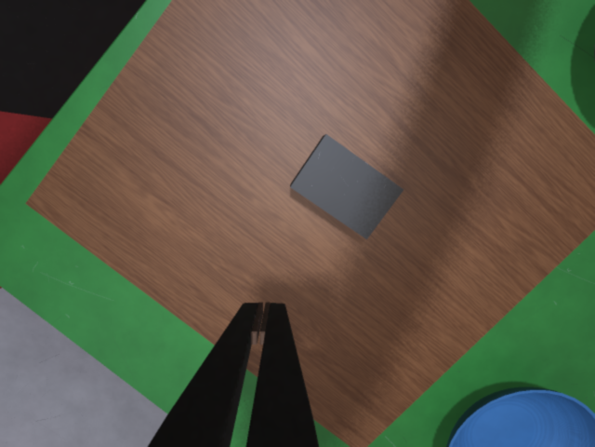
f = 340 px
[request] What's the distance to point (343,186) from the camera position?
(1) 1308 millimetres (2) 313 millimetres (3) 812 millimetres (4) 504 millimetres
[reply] 2
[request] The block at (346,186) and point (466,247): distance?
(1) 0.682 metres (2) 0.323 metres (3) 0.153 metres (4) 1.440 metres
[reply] 3
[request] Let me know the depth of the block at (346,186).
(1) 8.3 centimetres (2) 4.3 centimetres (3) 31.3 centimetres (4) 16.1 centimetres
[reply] 3
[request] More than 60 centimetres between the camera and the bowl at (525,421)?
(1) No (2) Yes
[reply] 1
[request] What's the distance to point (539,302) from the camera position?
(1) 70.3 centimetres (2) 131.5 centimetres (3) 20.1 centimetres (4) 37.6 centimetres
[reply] 4
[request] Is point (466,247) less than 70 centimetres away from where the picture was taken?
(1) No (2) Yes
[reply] 2
